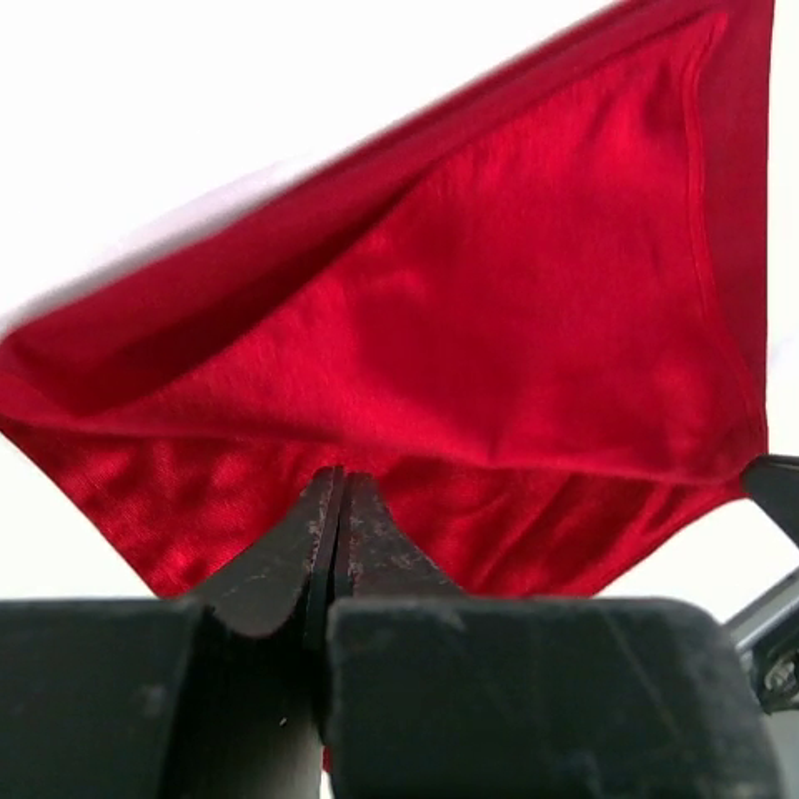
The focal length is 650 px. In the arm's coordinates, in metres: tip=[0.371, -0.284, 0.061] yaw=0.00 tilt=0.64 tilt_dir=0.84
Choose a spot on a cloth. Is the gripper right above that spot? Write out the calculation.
Cloth: pixel (501, 315)
Spot straight below the gripper: (286, 414)
Offset right in the picture ≈ 0.077 m
Offset up in the picture ≈ 0.016 m
Picture right, in the arm's axes = (cos(yaw), sin(yaw)) = (cos(0.00), sin(0.00)) = (1.000, 0.000)
Picture up, in the arm's axes = (-sin(yaw), cos(yaw)) = (0.000, 1.000)
Move = offset right × picture right + offset up × picture up = 0.077 × (1.000, 0.000) + 0.016 × (0.000, 1.000) = (0.077, 0.016) m
New position = tip + move = (0.371, -0.284) + (0.077, 0.016) = (0.448, -0.268) m
Distance to move = √(0.077² + 0.016²) = 0.079 m
Lined up (within 0.02 m)? 0.079 ≥ 0.02, so no
